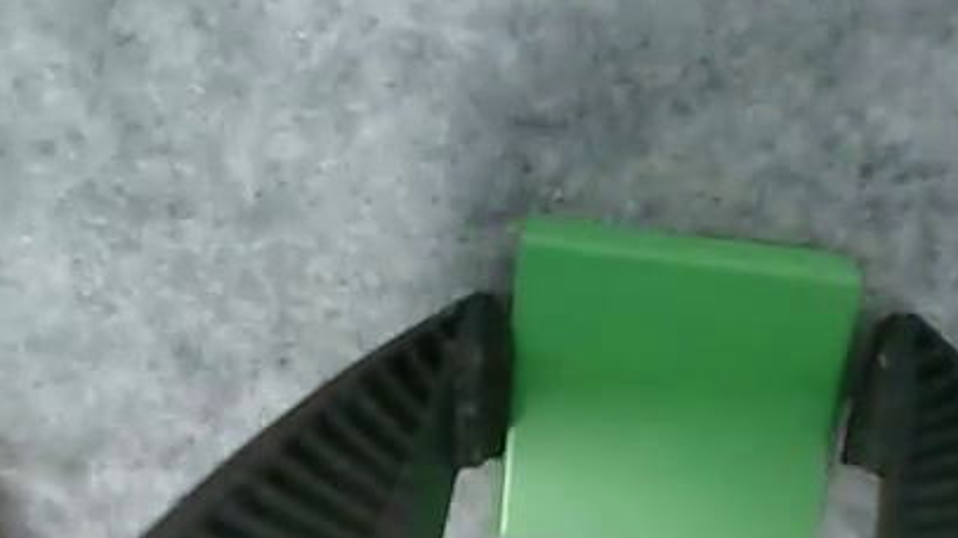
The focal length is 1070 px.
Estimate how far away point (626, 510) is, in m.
0.12
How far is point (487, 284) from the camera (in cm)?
11.6
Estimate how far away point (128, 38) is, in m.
0.11
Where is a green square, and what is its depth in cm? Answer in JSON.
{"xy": [676, 392], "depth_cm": 11.2}
